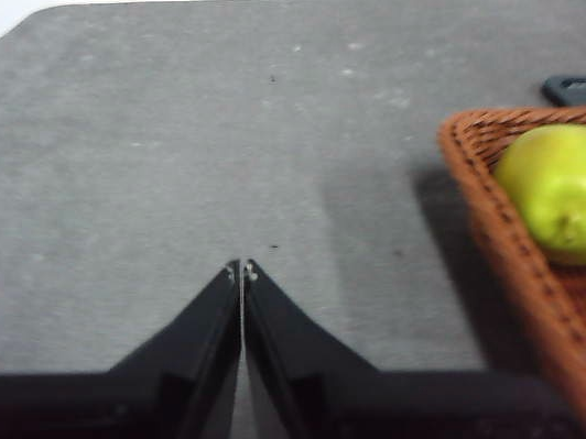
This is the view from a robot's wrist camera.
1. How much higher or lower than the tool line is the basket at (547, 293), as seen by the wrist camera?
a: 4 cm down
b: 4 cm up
a: 4 cm down
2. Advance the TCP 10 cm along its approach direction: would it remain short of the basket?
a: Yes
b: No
b: No
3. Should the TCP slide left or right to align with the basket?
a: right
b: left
a: right
